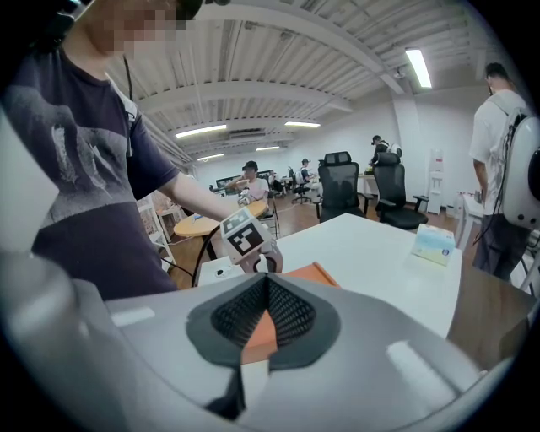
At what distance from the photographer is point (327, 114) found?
10.887 ft

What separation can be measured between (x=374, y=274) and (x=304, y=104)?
394.5 centimetres

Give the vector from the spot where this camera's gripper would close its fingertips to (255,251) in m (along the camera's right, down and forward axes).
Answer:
(-0.026, 0.026, 0.149)

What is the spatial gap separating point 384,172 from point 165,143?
425.7 centimetres

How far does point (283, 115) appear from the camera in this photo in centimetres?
326.9

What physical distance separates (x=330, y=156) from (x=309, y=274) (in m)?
1.45

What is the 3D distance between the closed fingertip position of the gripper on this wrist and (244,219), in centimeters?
12.5

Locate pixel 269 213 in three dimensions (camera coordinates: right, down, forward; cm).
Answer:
(-2.7, 0.2, 205.8)

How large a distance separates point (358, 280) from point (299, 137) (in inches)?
219.49

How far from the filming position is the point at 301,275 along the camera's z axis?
0.35 m

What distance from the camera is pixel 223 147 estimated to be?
432.2 centimetres

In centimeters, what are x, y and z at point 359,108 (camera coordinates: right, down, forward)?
(234.6, -282.0, 241.4)

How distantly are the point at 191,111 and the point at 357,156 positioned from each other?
4281 millimetres

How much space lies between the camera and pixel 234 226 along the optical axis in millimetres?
212

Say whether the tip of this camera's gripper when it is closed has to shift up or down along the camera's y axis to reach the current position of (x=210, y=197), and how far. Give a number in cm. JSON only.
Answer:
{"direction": "up", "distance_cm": 9.6}

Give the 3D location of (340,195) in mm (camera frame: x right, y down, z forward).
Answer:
(783, -209, 1333)

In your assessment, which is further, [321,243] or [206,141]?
[206,141]

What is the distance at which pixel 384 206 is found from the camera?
1041 mm

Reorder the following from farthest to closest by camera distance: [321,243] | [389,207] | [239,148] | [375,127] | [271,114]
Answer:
1. [239,148]
2. [271,114]
3. [375,127]
4. [389,207]
5. [321,243]

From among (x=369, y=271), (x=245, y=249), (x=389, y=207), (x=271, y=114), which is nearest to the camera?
(x=245, y=249)

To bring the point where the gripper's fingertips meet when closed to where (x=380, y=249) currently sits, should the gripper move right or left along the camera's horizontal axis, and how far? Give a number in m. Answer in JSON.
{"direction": "right", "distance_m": 0.408}

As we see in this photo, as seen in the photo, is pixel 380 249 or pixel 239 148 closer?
pixel 380 249

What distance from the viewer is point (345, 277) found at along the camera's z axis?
317 mm

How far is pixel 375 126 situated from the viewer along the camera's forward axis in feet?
7.42

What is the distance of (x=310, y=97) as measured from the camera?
2123 millimetres

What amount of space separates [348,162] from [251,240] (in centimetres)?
151.7

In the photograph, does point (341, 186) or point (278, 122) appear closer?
point (341, 186)
